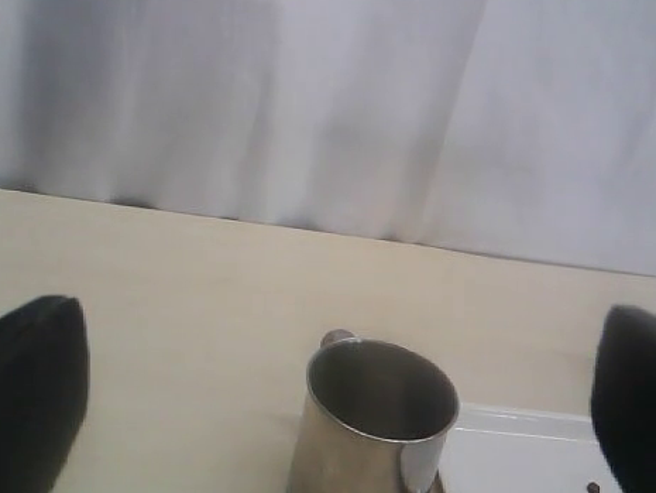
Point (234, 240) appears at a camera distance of 26.2 inches.
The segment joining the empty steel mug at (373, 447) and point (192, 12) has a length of 16.6 inches.
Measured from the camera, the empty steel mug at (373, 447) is 13.3 inches away.
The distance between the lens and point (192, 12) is 23.6 inches.
